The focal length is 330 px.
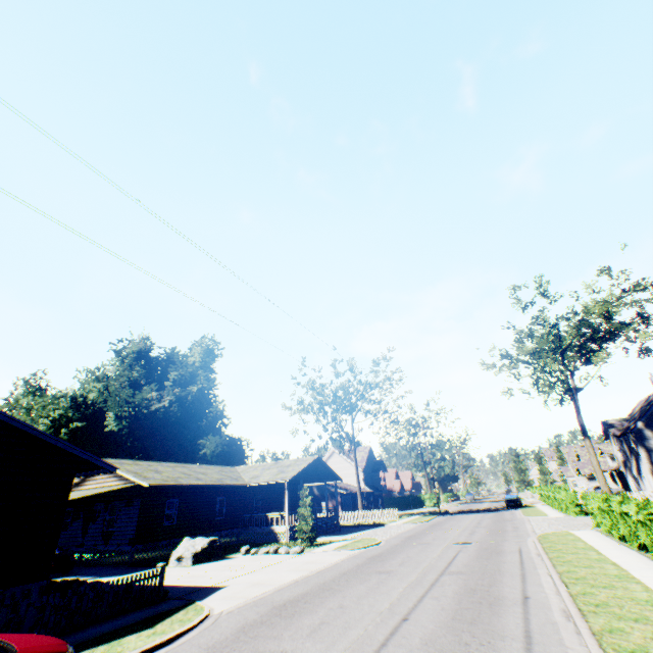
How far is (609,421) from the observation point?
42.6 m

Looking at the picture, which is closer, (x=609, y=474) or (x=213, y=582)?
(x=213, y=582)

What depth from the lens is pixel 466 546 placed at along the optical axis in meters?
17.3

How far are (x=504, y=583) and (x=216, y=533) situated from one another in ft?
75.2

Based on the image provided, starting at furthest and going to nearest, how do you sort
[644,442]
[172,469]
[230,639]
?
[644,442], [172,469], [230,639]

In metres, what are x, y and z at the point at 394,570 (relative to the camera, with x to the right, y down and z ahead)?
(2.73, 9.85, 13.16)

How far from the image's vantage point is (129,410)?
38.5 metres

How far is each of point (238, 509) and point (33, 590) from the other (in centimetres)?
2253

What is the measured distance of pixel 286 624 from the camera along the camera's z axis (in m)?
8.29

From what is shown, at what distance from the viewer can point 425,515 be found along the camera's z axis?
129ft

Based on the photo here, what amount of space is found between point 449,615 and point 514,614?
1.51 meters

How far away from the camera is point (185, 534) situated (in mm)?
23703

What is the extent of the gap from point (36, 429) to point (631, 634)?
1648cm

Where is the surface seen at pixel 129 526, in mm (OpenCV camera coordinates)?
(-12717, 12915, 21031)

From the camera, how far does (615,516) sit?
14.5 metres

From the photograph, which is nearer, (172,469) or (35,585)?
(35,585)

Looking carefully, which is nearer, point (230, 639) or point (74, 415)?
point (230, 639)

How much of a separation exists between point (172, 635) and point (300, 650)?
3501mm

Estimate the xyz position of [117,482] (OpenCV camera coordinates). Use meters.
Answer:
(-14.74, 10.99, 23.06)

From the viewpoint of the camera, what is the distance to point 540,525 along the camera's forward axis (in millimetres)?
22438

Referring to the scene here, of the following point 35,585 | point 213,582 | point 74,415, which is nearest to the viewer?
point 35,585

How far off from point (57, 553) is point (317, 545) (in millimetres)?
15724

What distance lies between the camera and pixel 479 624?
7.38 metres
